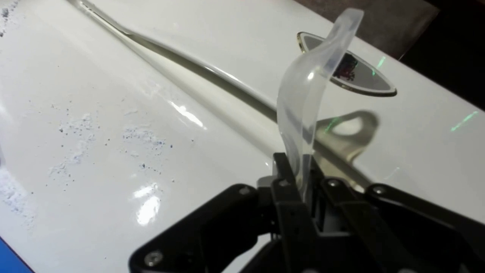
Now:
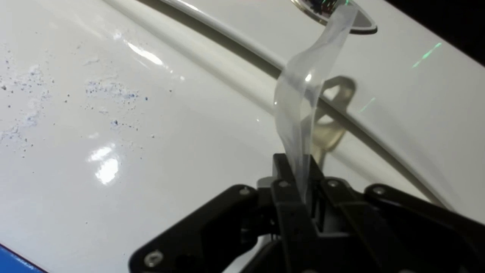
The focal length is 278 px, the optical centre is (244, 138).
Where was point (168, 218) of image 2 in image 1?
hidden
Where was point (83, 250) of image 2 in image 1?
out of view
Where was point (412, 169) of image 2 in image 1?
hidden
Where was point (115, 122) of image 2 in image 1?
[143, 165]
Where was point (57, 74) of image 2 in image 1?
[103, 121]
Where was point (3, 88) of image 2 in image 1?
[61, 130]
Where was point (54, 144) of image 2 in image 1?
[90, 181]
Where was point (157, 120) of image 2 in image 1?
[178, 166]
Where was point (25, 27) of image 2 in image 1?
[86, 83]
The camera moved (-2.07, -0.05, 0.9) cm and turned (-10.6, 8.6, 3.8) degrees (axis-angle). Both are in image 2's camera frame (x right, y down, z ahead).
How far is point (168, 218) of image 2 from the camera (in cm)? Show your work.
Match in image 1: hidden, so can't triangulate
Estimated depth ≈ 21.0 cm
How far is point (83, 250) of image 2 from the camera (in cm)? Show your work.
Match in image 1: out of view, so can't triangulate
Estimated depth ≈ 22.4 cm
